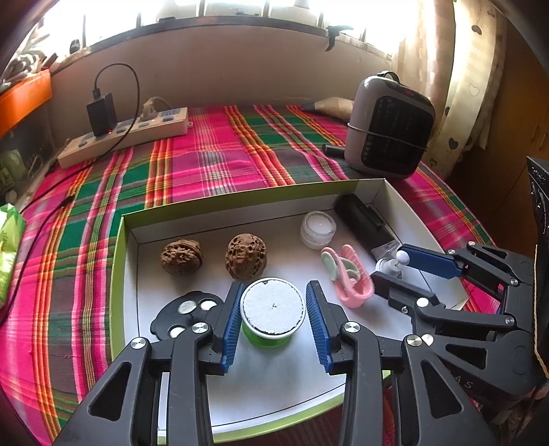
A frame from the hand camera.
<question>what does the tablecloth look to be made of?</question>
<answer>woven fabric</answer>
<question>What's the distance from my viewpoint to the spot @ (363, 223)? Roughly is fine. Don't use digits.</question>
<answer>seven inches</answer>
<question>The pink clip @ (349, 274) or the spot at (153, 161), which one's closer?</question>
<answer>the pink clip @ (349, 274)</answer>
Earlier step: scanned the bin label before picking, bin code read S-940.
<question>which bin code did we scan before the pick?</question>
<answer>S-940</answer>
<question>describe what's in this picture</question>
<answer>A black gripper with blue-tipped fingers is at a round white-topped item in a shallow box of small objects, on a plaid-covered table.</answer>
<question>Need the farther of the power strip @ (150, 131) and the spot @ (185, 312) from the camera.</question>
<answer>the power strip</answer>
